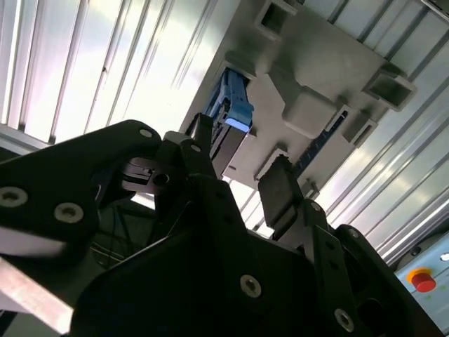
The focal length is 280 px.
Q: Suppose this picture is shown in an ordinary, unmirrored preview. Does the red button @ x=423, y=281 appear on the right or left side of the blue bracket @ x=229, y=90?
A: right
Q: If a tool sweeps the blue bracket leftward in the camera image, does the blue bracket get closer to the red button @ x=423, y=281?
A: no
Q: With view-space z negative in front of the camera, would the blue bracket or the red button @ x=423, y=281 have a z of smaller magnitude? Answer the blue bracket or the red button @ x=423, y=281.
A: the blue bracket
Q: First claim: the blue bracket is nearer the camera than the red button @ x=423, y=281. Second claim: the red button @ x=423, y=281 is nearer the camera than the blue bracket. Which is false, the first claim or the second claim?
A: the second claim
